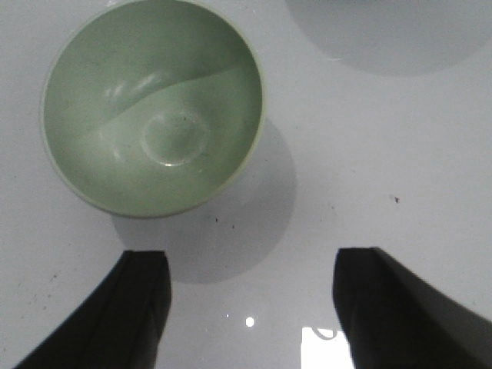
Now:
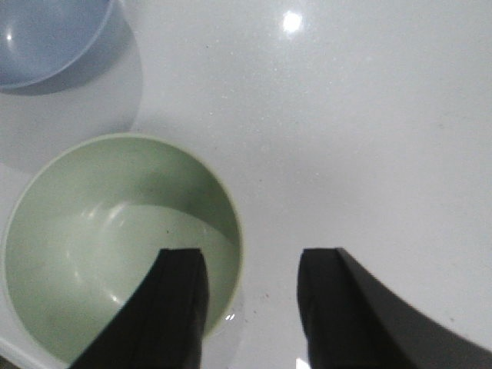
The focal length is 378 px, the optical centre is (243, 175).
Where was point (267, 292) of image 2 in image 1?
[52, 272]
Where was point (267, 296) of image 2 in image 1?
[53, 276]
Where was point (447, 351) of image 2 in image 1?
on the gripper
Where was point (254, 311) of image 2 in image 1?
[46, 294]
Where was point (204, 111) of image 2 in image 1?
out of view
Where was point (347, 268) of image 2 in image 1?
on the gripper
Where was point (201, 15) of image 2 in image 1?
out of view
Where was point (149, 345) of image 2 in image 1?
on the gripper
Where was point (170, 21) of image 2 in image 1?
out of view
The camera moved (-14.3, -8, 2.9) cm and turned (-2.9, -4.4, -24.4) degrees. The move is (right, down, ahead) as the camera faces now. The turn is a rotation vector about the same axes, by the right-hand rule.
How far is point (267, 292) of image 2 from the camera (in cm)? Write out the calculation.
In image 1: (52, 272)
Lens distortion: small
With the camera's turn undone = (52, 272) rotated by (2.9, 4.4, 24.4) degrees = (70, 172)
Shift in x = 70 − 267 = -197 px
Pixels from centre = 70 − 243 = -173 px
Depth = (focal length × move right − pixels from centre × move ahead) ÷ shift = (378 × (-14.3) − (-173) × 2.9) ÷ (-197) = (-5405.4 − (-501.7)) ÷ (-197) = -4903.7 ÷ (-197) = 24.9 cm
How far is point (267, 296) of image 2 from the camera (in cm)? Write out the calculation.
In image 1: (53, 276)
Lens distortion: small
With the camera's turn undone = (53, 276) rotated by (2.9, 4.4, 24.4) degrees = (69, 176)
Shift in x = 69 − 267 = -198 px
Pixels from centre = 69 − 243 = -174 px
Depth = (focal length × move right − pixels from centre × move ahead) ÷ shift = (378 × (-14.3) − (-174) × 2.9) ÷ (-198) = (-5405.4 − (-504.6)) ÷ (-198) = -4900.8 ÷ (-198) = 24.8 cm
